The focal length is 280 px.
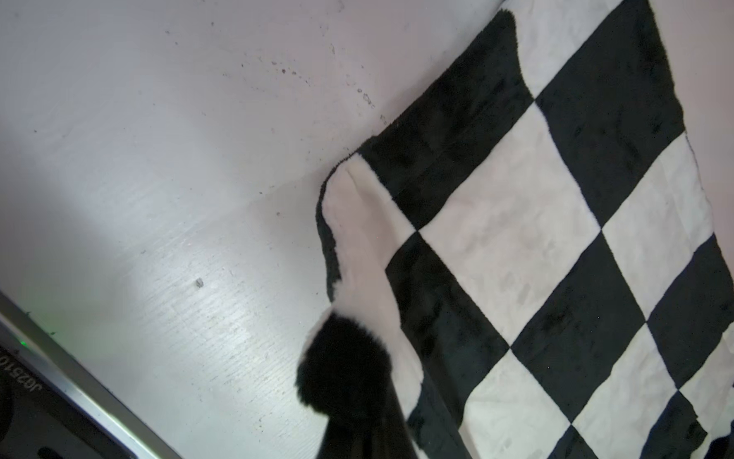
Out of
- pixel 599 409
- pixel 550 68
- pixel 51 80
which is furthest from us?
pixel 599 409

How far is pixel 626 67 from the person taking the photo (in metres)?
0.264

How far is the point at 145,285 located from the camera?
0.523 feet

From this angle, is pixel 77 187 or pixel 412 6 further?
pixel 412 6

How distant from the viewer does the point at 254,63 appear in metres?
0.161

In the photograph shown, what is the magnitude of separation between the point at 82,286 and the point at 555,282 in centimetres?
36.1

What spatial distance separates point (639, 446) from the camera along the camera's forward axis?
14.60 inches

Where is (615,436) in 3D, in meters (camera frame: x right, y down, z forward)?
(0.305, 0.239, 0.346)

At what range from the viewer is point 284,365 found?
195 mm

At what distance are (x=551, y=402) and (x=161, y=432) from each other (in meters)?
0.346

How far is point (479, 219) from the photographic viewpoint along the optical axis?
233 millimetres

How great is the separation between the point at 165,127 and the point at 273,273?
0.326 ft

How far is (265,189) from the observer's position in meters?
0.174

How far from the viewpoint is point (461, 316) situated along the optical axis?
240 mm

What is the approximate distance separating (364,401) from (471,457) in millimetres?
270

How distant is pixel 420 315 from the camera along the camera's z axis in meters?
0.226

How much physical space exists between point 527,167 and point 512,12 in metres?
0.114

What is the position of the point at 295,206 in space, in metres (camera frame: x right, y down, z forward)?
(-0.047, -0.014, 0.181)

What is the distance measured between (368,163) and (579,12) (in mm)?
227

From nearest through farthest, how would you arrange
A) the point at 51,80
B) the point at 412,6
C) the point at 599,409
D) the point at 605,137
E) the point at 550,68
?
the point at 51,80, the point at 412,6, the point at 550,68, the point at 605,137, the point at 599,409

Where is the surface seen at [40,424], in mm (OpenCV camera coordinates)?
(-171, 95, 144)

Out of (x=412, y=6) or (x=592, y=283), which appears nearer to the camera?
(x=412, y=6)

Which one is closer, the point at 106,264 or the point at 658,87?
the point at 106,264
